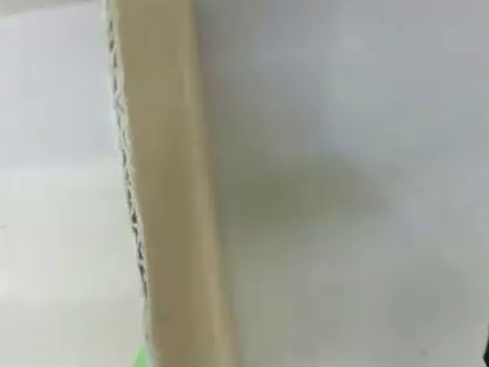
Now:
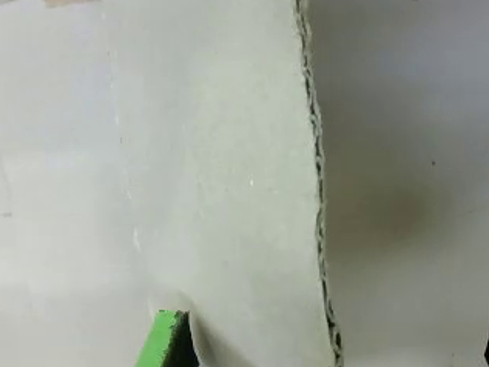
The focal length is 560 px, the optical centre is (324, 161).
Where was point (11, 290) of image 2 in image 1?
[4, 301]
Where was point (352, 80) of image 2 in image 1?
[341, 98]
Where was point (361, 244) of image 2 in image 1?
[346, 243]
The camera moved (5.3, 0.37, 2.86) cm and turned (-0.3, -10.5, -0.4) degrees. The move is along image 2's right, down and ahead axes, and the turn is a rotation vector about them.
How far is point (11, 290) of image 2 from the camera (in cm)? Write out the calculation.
In image 1: (4, 301)
Lens distortion: too large to triangulate
Depth by eye ≈ 30.4 cm
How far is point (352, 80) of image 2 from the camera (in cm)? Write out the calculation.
In image 1: (341, 98)
Lens distortion: small
Corrected for the turn = (341, 98) rotated by (0.3, 10.5, 0.4) degrees = (446, 94)
Shift in x = 446 − 352 = 94 px
Pixels from centre = 446 − 324 = 122 px
Depth = (focal length × move right − pixels from centre × move ahead) ÷ shift = (560 × 5.3 − 122 × 2.86) ÷ 94 = (2968 − 348.92) ÷ 94 = 2619.08 ÷ 94 = 27.9 cm
